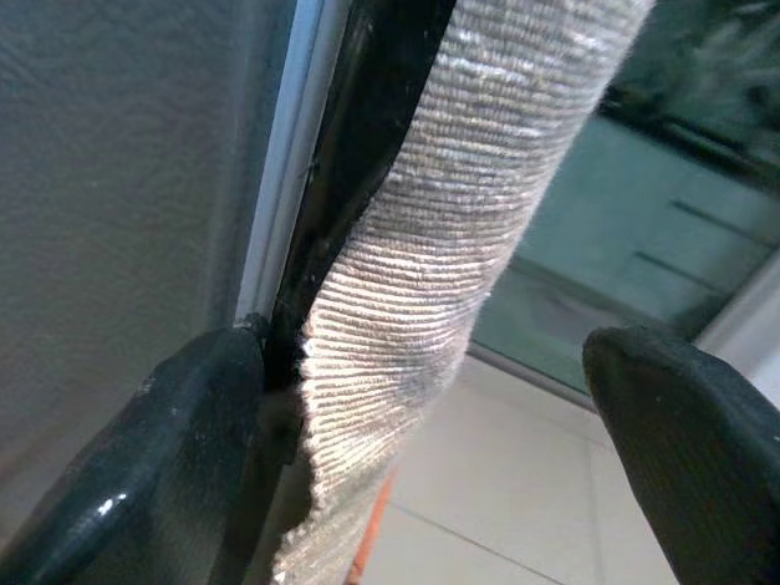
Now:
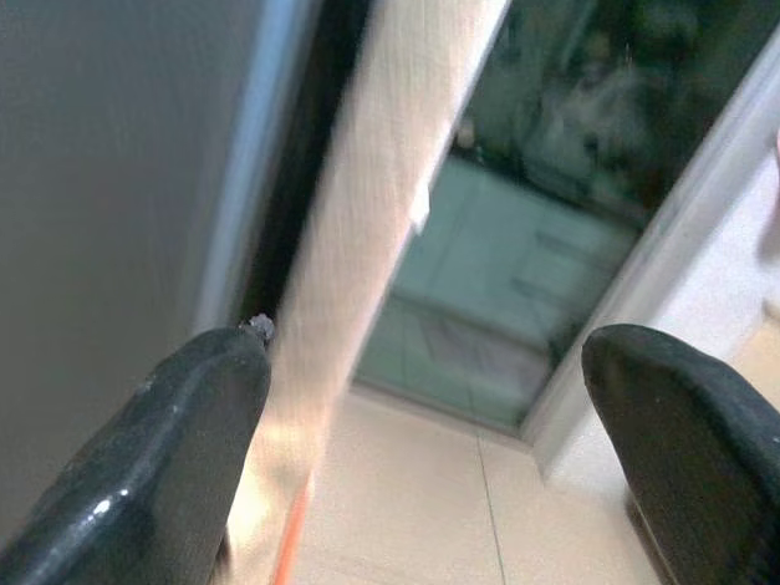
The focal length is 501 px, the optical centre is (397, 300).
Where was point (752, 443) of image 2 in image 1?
on the gripper
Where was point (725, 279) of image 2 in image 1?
out of view
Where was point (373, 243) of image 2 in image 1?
moved
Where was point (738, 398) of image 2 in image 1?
on the gripper
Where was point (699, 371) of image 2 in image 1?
on the gripper
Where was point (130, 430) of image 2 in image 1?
on the gripper
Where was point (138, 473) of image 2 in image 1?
on the gripper
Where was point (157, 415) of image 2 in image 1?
on the gripper
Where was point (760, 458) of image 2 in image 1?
on the gripper
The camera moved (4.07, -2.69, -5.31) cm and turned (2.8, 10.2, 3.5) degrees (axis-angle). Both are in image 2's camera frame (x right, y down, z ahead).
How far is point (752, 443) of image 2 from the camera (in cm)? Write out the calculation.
In image 1: it moves with the camera, so can't triangulate
Estimated depth ≈ 5.9 cm
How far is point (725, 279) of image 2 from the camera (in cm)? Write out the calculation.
In image 1: out of view, so can't triangulate
Estimated depth ≈ 102.9 cm
